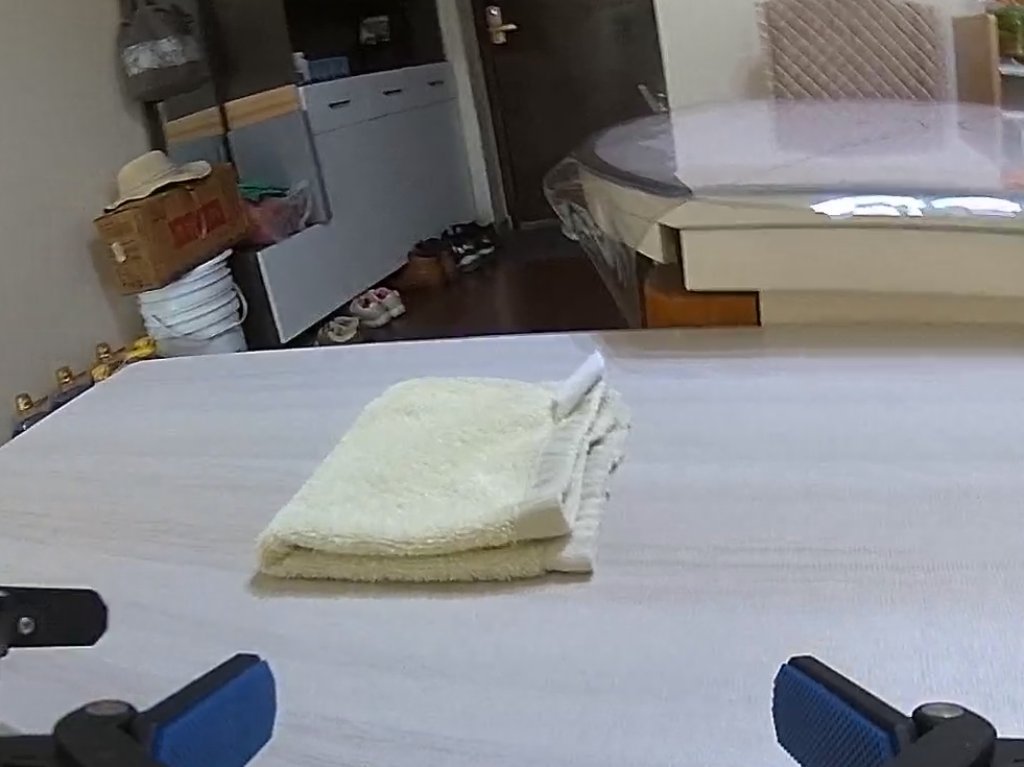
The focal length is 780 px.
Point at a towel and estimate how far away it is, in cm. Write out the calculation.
Location: (452, 480)
Edge pixels: (300, 489), (618, 460)
Span in the image = √((618 - 300)² + (489 - 460)²) = 319 px
Real span ≈ 14.1 cm
Distance from the camera = focal length · real span / span in the image = 780 · 14.1 / 319 = 34.5 cm
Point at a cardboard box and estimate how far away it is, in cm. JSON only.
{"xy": [162, 236], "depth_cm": 186.8}
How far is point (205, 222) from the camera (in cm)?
198.9
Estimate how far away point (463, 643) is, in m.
0.258
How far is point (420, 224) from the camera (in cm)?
300.2
